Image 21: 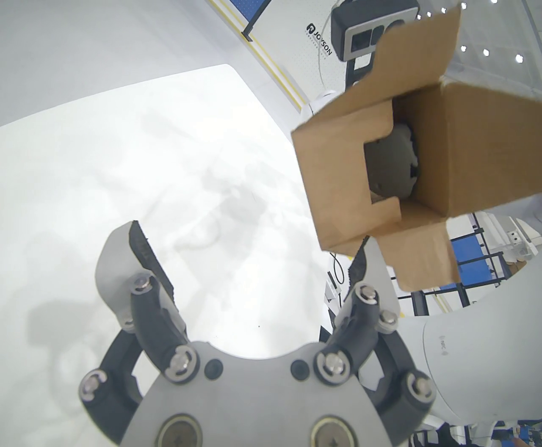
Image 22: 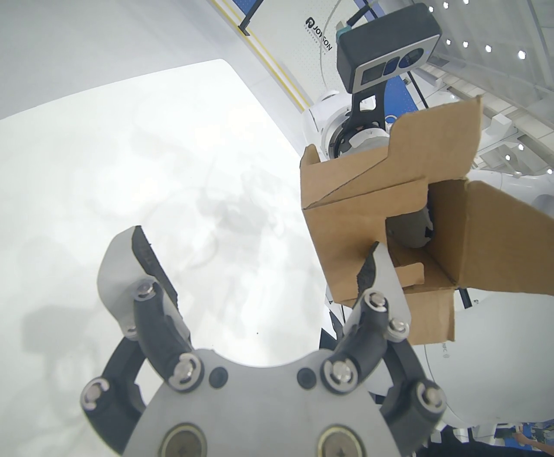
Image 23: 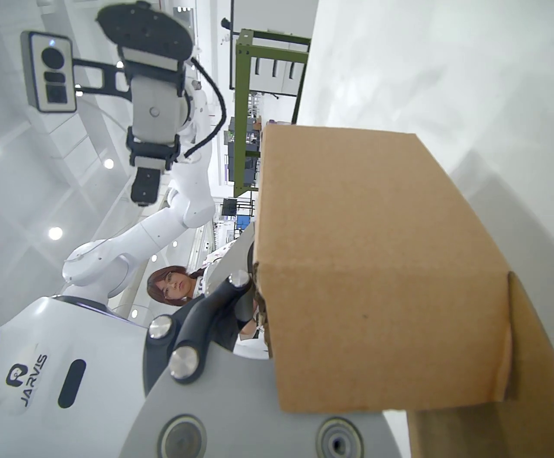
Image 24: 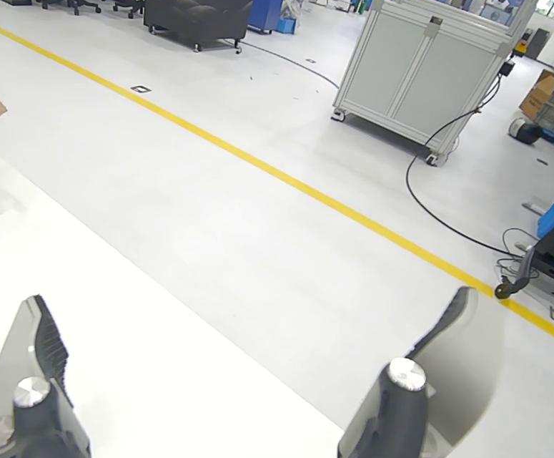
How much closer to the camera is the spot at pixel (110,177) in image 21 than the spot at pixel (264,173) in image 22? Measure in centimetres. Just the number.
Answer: 25.5
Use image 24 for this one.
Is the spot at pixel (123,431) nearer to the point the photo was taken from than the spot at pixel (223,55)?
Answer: yep
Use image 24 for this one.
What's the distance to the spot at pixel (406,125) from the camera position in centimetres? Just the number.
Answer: 280.4
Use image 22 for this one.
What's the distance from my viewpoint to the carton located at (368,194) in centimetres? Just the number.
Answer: 10.8
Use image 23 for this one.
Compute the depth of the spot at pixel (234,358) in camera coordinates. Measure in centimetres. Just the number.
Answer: 6.1
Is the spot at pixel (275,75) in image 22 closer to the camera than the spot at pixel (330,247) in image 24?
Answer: nope
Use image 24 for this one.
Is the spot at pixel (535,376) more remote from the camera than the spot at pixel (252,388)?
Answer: yep
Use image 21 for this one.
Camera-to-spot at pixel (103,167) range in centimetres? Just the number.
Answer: 25.6
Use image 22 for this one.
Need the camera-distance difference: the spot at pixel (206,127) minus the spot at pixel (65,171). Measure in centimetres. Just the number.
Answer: 19.7
